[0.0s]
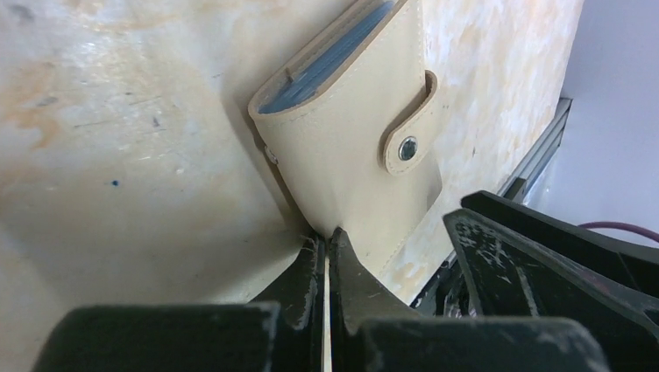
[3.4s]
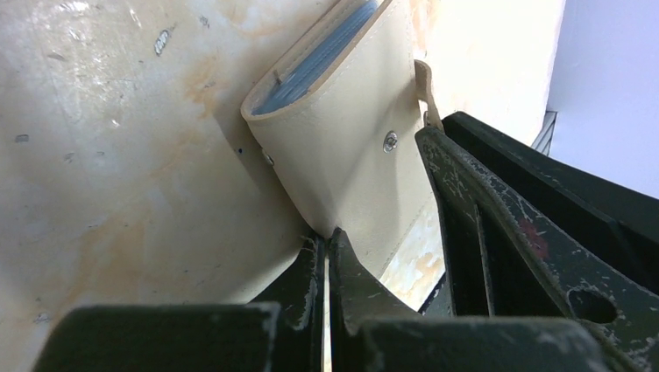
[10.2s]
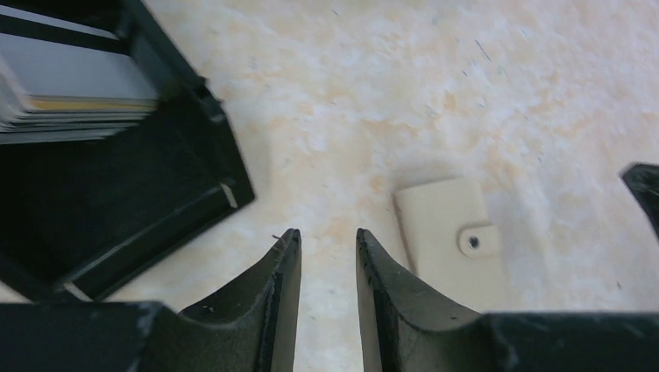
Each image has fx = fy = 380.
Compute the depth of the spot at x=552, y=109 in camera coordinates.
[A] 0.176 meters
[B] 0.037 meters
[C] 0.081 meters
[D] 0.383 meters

D

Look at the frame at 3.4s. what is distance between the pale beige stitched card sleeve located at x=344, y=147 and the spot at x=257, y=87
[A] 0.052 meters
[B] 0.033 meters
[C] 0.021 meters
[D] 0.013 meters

B

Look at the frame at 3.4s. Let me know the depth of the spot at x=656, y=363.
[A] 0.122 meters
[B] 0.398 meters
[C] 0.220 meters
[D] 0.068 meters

D

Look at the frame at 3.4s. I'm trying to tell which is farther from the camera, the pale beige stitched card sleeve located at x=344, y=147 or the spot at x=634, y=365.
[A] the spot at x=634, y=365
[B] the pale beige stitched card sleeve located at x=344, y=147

B

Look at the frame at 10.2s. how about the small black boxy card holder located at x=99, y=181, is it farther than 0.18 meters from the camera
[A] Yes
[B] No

A

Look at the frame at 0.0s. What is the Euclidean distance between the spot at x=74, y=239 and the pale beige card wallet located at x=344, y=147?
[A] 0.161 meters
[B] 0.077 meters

B

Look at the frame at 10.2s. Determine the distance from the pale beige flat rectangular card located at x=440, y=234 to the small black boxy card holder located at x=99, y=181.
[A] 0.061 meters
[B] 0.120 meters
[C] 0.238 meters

C

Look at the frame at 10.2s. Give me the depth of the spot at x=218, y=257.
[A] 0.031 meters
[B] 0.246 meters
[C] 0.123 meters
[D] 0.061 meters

B

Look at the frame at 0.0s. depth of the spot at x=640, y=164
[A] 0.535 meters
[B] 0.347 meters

A

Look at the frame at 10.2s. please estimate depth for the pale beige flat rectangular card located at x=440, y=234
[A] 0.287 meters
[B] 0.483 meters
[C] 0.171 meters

A

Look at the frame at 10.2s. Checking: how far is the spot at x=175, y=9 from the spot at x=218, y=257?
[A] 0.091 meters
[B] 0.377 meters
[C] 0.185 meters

C

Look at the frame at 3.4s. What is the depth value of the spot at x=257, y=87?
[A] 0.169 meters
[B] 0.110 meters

B

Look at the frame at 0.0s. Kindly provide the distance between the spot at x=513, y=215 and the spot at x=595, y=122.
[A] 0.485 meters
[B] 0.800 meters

A

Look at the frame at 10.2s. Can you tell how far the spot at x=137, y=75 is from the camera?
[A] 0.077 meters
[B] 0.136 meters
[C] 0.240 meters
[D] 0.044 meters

C

